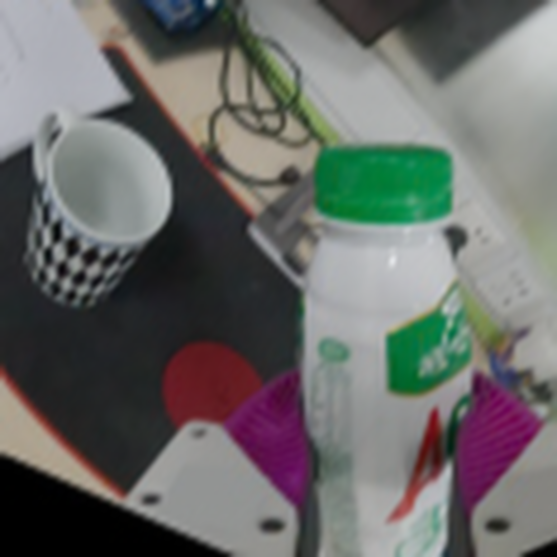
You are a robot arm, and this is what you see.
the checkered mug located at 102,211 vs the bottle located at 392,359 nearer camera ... the bottle
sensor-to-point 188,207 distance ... 36.5 centimeters
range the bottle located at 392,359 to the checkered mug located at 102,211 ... 23.9 centimeters
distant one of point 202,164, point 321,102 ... point 321,102
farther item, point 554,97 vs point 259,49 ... point 259,49
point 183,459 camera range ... 9.5 centimeters
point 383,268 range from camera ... 9.2 centimeters
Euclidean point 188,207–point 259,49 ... 32.5 centimeters
